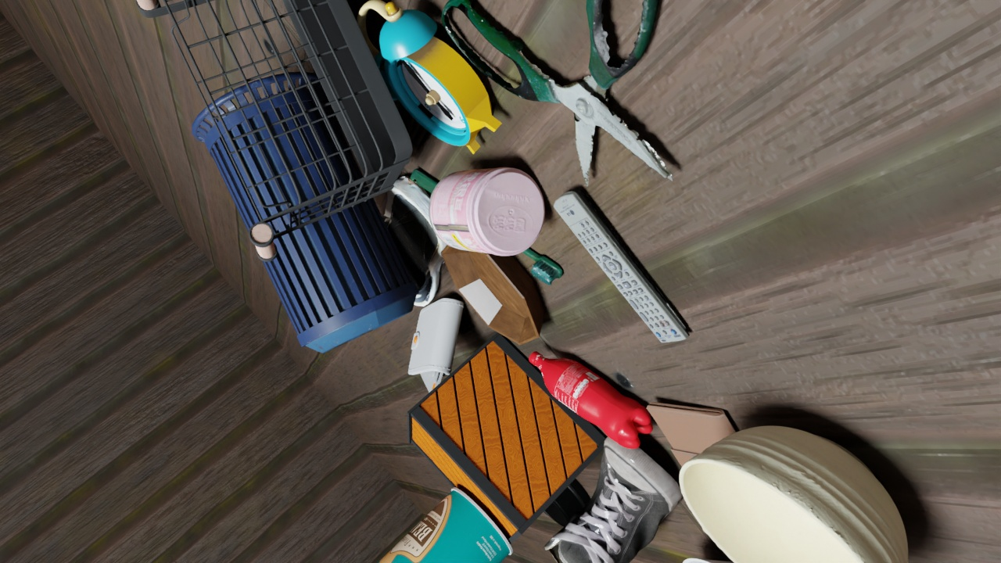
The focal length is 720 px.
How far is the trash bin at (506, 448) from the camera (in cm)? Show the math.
Edge pixels: (447, 378), (580, 512)
Physical size across the view: about 21.8 cm
Apparent size = sqrt((580 - 447)^2 + (512 - 378)^2) = 189 px
Distance from the camera = focal length * physical size / apparent size = 720 * 21.8 / 189 = 83.0 cm
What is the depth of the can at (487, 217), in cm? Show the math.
Edge pixels: (429, 212), (545, 212)
Physical size across the view: about 9.2 cm
Apparent size = 545 - 429 = 116 px
Distance from the camera = focal length * physical size / apparent size = 720 * 9.2 / 116 = 57.1 cm
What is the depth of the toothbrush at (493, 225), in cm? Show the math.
Edge pixels: (411, 173), (561, 277)
Physical size across the view: about 16.6 cm
Apparent size = sqrt((561 - 411)^2 + (277 - 173)^2) = 183 px
Distance from the camera = focal length * physical size / apparent size = 720 * 16.6 / 183 = 65.3 cm
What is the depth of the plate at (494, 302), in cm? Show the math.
Edge pixels: (448, 247), (527, 342)
Physical size across the view: about 12.1 cm
Apparent size = sqrt((527 - 448)^2 + (342 - 247)^2) = 124 px
Distance from the camera = focal length * physical size / apparent size = 720 * 12.1 / 124 = 70.3 cm
